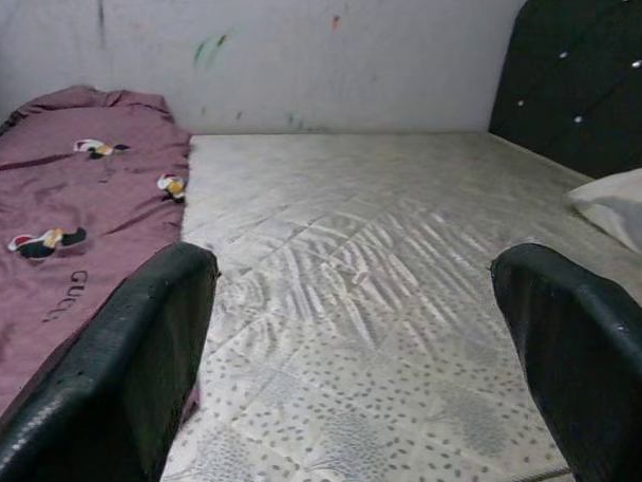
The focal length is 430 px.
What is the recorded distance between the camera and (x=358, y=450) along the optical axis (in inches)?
19.23

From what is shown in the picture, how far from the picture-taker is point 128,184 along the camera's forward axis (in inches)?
39.00

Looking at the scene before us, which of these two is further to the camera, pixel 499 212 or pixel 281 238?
pixel 499 212

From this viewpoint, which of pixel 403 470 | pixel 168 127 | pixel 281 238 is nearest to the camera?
pixel 403 470

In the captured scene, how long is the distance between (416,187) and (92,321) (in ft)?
3.88

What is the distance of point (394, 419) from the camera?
0.53 metres

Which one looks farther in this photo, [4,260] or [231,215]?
[231,215]

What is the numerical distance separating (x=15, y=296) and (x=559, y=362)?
2.483 ft

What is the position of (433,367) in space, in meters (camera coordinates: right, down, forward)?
(0.158, 0.177, 0.606)

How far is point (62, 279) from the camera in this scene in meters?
0.68

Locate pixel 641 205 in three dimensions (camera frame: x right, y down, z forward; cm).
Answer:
(72.4, -8.0, 96.1)

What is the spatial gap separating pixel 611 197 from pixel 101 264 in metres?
1.12

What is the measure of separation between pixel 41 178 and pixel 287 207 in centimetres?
57.5

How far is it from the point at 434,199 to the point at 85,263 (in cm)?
82.4

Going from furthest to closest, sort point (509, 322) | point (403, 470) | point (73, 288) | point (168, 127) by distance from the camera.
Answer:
point (168, 127) > point (73, 288) > point (403, 470) > point (509, 322)

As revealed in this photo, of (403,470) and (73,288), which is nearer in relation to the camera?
(403,470)

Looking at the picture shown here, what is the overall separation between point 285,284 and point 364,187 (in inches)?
19.77

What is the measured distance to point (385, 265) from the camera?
830mm

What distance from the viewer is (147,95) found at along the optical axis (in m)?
1.38

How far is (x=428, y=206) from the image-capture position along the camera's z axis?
1092mm

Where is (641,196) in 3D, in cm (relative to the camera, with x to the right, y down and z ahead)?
(73.2, -10.3, 97.1)

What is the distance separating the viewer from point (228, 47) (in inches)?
55.71

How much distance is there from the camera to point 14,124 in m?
1.25
